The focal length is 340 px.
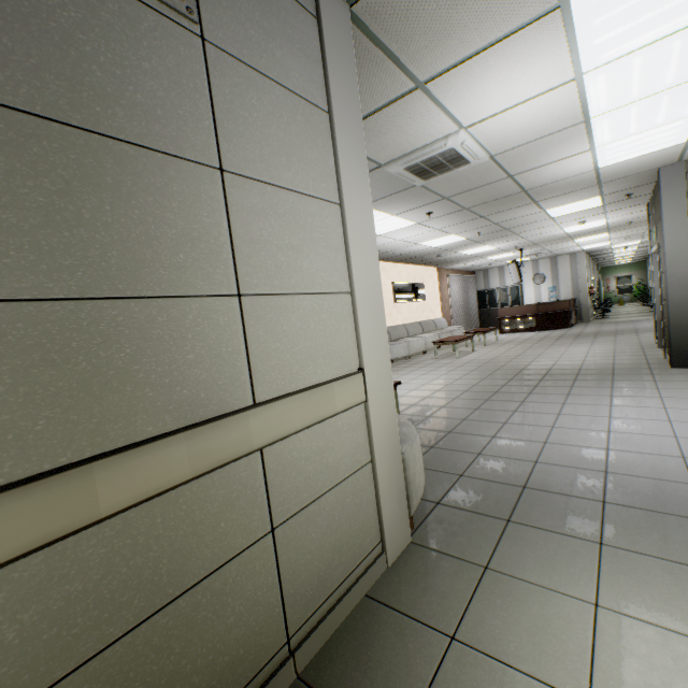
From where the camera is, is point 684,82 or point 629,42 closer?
point 629,42

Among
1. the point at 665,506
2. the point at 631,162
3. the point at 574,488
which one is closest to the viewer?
the point at 665,506

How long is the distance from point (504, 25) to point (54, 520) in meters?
3.45

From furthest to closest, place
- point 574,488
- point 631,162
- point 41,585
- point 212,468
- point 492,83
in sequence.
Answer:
1. point 631,162
2. point 492,83
3. point 574,488
4. point 212,468
5. point 41,585

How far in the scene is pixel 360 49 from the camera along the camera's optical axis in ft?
7.73

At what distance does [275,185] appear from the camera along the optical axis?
1547 millimetres

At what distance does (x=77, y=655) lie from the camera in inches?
36.1

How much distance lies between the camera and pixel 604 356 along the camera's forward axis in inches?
296

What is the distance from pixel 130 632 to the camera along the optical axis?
1.01 m

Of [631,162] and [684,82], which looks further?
[631,162]

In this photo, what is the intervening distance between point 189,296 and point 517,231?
10124mm

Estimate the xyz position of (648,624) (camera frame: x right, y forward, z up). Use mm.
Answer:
(1325, 1495, -1217)

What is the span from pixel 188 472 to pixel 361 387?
0.98 metres

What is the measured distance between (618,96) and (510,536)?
4120 millimetres

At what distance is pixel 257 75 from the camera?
150 cm

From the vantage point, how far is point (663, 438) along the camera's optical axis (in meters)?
3.25

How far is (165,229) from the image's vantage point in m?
1.16

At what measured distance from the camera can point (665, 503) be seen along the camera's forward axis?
2.29 metres

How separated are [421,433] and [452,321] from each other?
1279cm

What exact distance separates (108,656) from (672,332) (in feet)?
25.6

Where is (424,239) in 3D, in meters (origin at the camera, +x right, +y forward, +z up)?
(2.05, 8.81, 2.69)

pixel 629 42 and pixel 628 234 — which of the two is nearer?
pixel 629 42

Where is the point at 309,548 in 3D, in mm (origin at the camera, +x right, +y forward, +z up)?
(-161, 1581, -941)
